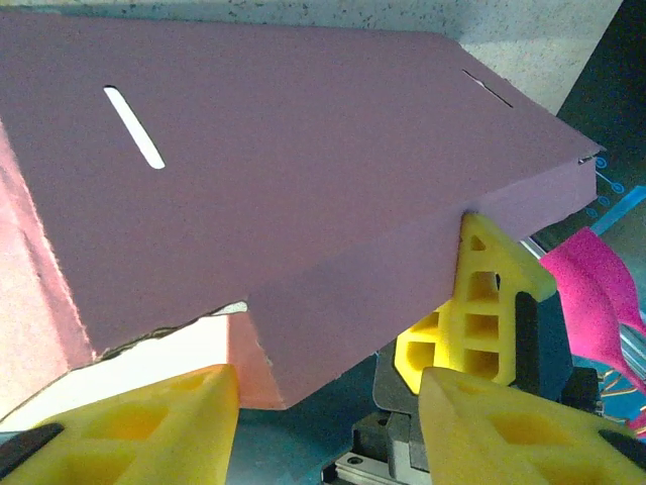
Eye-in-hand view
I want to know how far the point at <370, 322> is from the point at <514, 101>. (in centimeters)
They're about 17.3 centimeters apart.
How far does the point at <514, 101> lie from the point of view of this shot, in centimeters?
21.4 centimeters, roughly.
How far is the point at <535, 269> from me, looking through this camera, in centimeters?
It's 12.2 centimeters away.
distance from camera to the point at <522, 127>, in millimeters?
191 millimeters, roughly.
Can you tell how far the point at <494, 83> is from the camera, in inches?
8.9 inches or so.
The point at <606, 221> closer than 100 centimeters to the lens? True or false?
True
